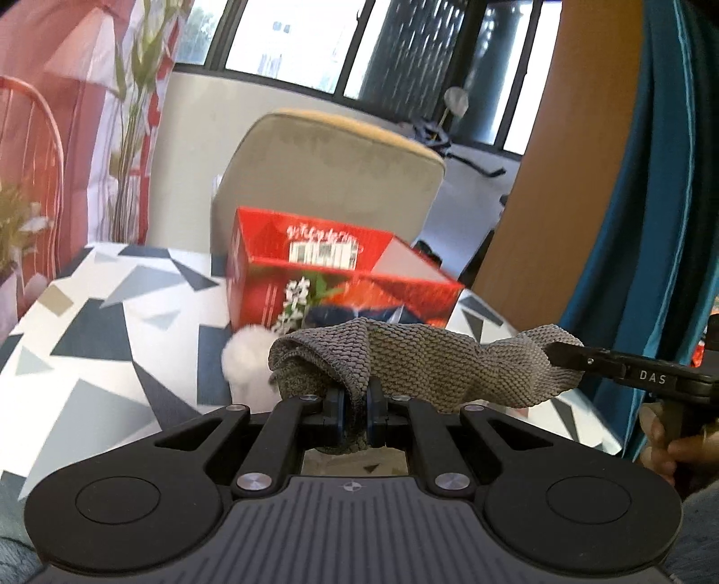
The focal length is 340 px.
How far off is the open red strawberry box at pixel (x=341, y=282) from the patterned table at pixel (x=90, y=341)? A rough figure will do. Answer: Approx. 30 centimeters.
Give me the range from the camera to the beige chair at pixel (x=332, y=179). A rough figure will do. Answer: Approx. 55 centimeters.
Can you tell me which is farther away, the point at (x=550, y=420) or the patterned table at pixel (x=90, y=341)? Answer: The point at (x=550, y=420).
Quick one: the wooden panel at pixel (x=561, y=157) nearer the lens than the open red strawberry box at pixel (x=341, y=282)? Return a boolean. Answer: False
